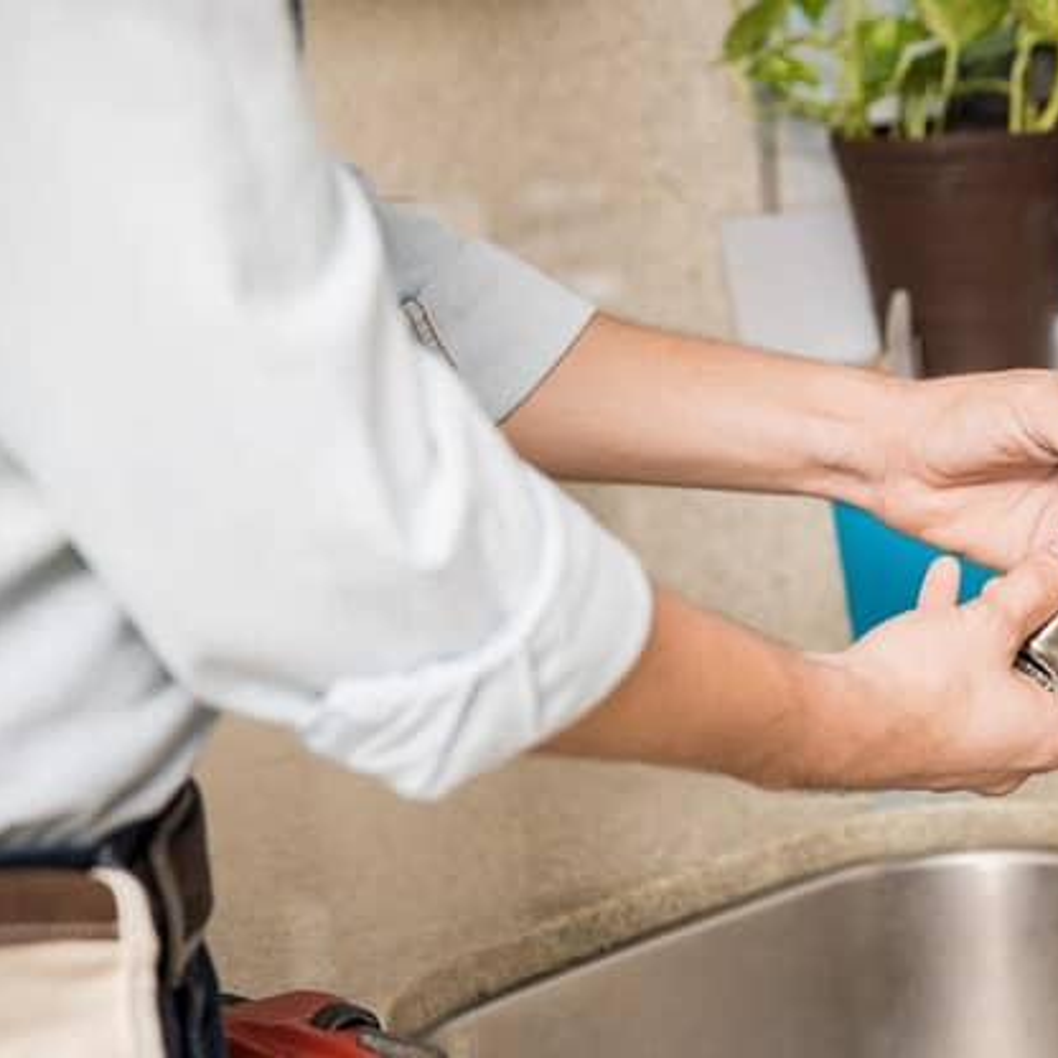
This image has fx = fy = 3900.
Question: Does the rolled-up sleeve @ [479, 306] fall at a range of less than 4 meters from the camera?
a: No
b: Yes
Answer: b

Question: Does the shirt cuff @ [502, 670] fall at a range of less than 2 meters from the camera?
a: No
b: Yes
Answer: b

Question: Does the terracotta flower pot @ [967, 240] fall at a range of less than 6 meters from the camera?
a: No
b: Yes
Answer: b

Question: Does the blue container @ [886, 568] fall at a range of less than 1 meter from the camera?
a: Yes
b: No
Answer: b

Question: Does pixel [321, 385] fall at a range of less than 2 meters from the camera?
a: Yes
b: No
Answer: a

